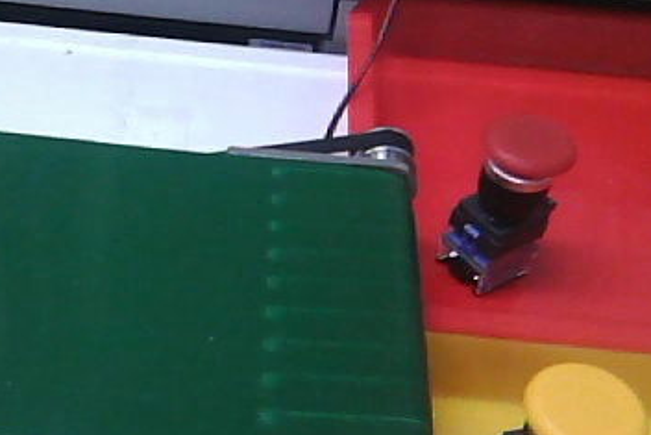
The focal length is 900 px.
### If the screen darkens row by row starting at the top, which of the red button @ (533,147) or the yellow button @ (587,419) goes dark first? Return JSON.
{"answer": "the red button"}

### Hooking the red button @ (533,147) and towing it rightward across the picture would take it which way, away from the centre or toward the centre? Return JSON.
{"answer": "away from the centre"}

